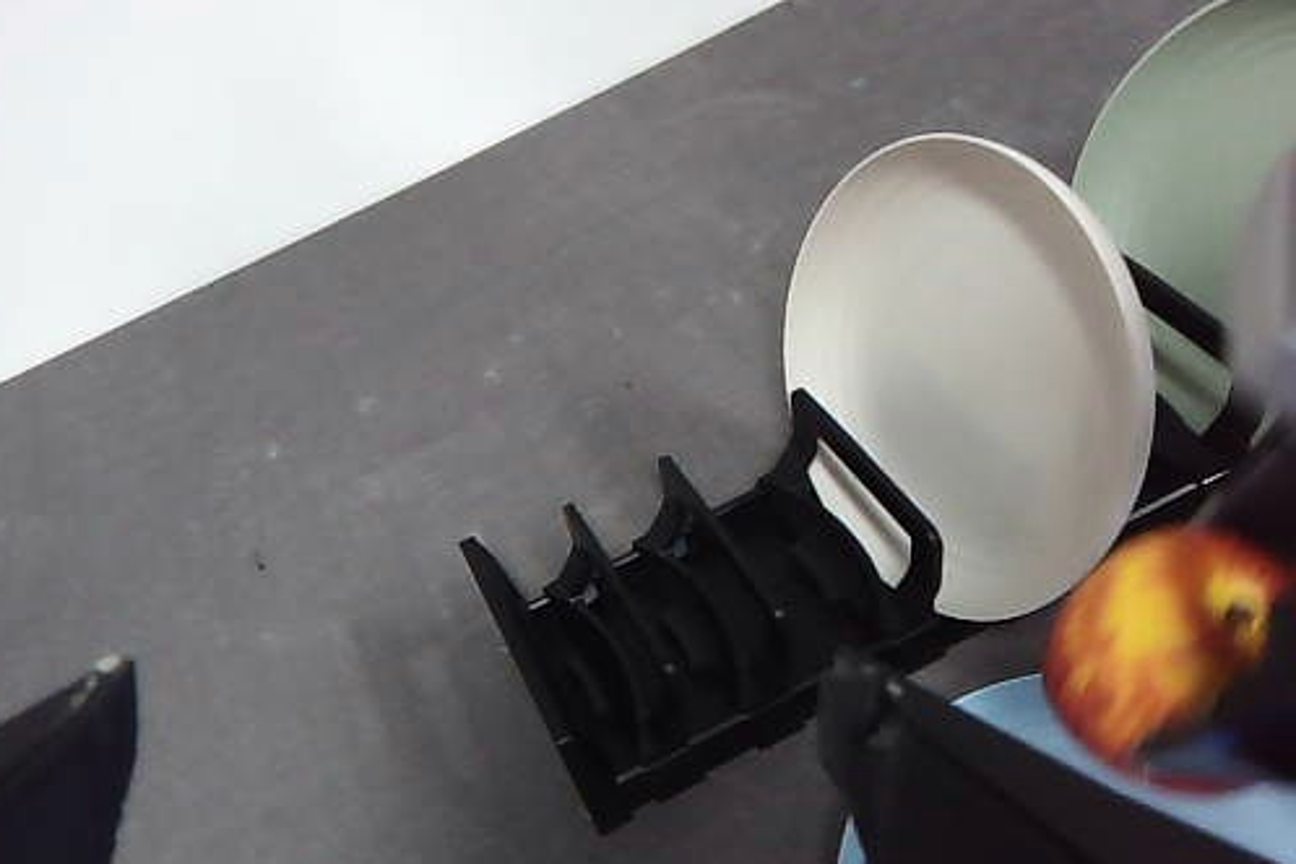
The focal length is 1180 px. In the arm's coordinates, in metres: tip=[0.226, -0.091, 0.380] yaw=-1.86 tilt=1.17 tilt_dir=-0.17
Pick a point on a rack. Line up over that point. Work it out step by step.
Rack: pixel (670, 651)
Where the gripper would land: below the image
Error right in the image ≈ -0.007 m
Error up in the image ≈ 0.245 m
Image right, in the arm's axes = (cos(yaw), sin(yaw)) = (cos(-1.86), sin(-1.86)) = (-0.285, -0.958)
Image up, in the arm's axes = (-sin(yaw), cos(yaw)) = (0.958, -0.285)
Move = error right × image right + error up × image up = -0.007 × (-0.285, -0.958) + 0.245 × (0.958, -0.285) = (0.237, -0.063) m
Target = tip + move = (0.226, -0.091) + (0.237, -0.063) = (0.463, -0.154) m
Distance to move = √(0.237² + (-0.063)²) = 0.245 m
Already lined up (within 0.02 m)? 0.245 ≥ 0.02, so no
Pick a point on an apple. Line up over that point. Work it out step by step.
Apple: pixel (1169, 651)
Where the gripper would land: below the image
Error right in the image ≈ 0.119 m
Error up in the image ≈ 0.083 m
Image right, in the arm's axes = (cos(yaw), sin(yaw)) = (cos(-1.86), sin(-1.86)) = (-0.285, -0.958)
Image up, in the arm's axes = (-sin(yaw), cos(yaw)) = (0.958, -0.285)
Move = error right × image right + error up × image up = 0.119 × (-0.285, -0.958) + 0.083 × (0.958, -0.285) = (0.046, -0.138) m
Target = tip + move = (0.226, -0.091) + (0.046, -0.138) = (0.272, -0.229) m
Distance to move = √(0.046² + (-0.138)²) = 0.145 m
Already lined up (within 0.02 m)? 0.145 ≥ 0.02, so no
